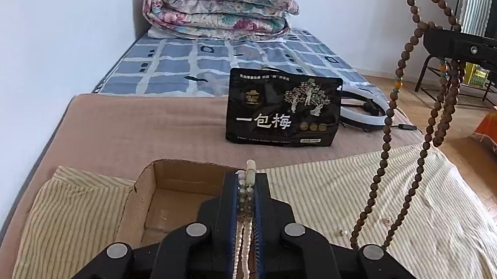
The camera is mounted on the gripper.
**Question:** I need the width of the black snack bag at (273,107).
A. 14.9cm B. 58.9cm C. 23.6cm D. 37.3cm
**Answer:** A

